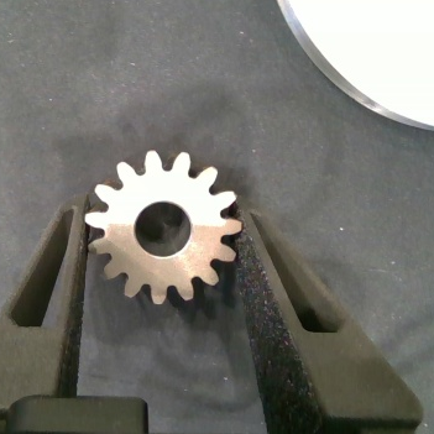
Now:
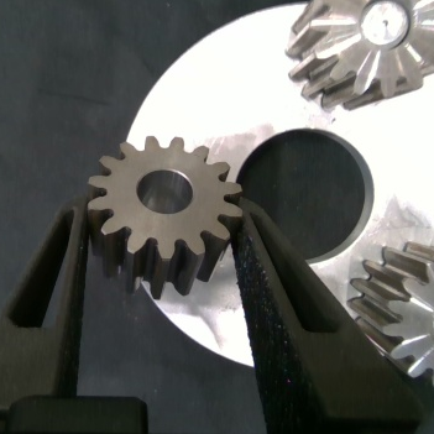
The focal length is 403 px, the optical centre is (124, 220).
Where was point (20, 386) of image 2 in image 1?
on the gripper
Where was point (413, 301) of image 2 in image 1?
out of view
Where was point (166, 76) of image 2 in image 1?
out of view
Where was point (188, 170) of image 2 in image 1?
moved
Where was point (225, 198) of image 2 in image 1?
on the gripper
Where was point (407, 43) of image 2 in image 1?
out of view
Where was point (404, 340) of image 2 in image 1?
out of view
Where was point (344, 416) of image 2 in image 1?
on the gripper
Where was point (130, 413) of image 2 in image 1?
on the gripper
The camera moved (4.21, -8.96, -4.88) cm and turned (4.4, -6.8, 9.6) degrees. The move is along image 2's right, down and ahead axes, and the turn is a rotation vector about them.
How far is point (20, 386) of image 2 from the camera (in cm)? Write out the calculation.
In image 1: it moves with the camera, so can't triangulate
Estimated depth ≈ 6.7 cm
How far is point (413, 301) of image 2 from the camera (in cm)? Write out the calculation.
In image 1: out of view, so can't triangulate
Estimated depth ≈ 12.3 cm
